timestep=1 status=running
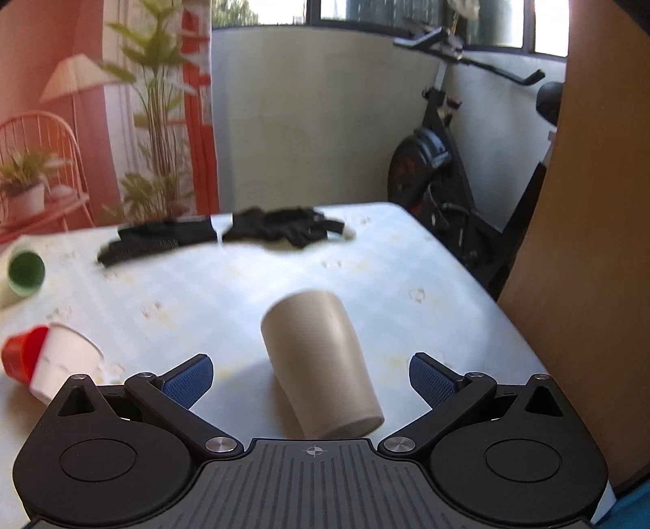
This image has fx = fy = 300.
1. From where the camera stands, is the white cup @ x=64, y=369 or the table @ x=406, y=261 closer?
the white cup
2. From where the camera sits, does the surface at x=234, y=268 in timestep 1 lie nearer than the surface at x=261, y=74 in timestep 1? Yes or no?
yes
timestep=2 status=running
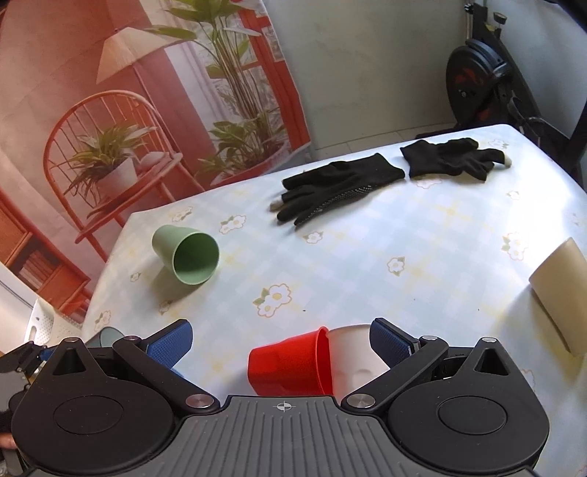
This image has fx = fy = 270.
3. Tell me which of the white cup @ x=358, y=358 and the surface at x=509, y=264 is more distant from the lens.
the surface at x=509, y=264
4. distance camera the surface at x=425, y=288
260 millimetres
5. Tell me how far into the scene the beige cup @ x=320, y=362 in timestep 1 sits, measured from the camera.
195 millimetres
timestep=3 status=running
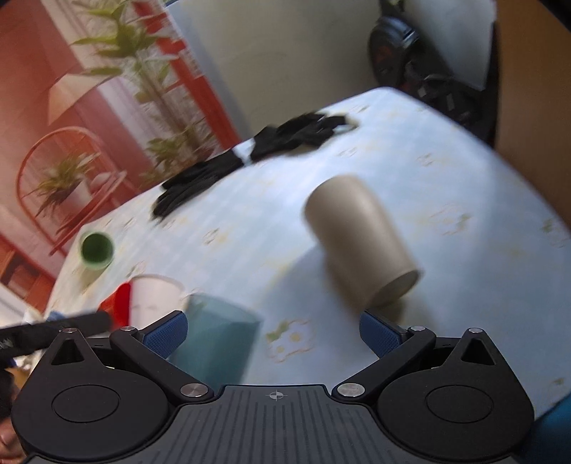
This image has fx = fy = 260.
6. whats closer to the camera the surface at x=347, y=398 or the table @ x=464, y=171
the surface at x=347, y=398
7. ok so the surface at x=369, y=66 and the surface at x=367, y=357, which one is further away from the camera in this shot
the surface at x=369, y=66
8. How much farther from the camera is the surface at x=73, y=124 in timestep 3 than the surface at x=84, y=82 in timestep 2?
173 millimetres
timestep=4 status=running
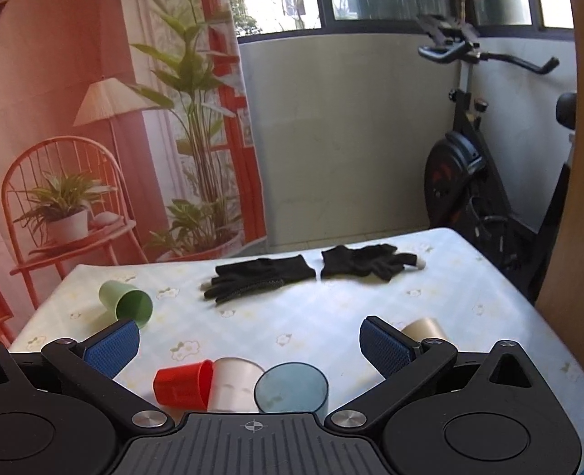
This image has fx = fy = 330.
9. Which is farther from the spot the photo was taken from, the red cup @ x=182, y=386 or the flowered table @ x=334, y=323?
the flowered table
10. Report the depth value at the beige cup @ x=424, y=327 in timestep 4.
365 millimetres
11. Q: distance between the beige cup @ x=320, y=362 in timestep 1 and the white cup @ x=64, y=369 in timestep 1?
211 millimetres
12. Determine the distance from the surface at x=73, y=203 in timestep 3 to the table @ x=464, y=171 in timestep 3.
1140 millimetres
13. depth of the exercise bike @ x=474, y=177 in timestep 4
1085 millimetres
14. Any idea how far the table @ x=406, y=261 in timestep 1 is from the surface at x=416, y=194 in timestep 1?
795 millimetres
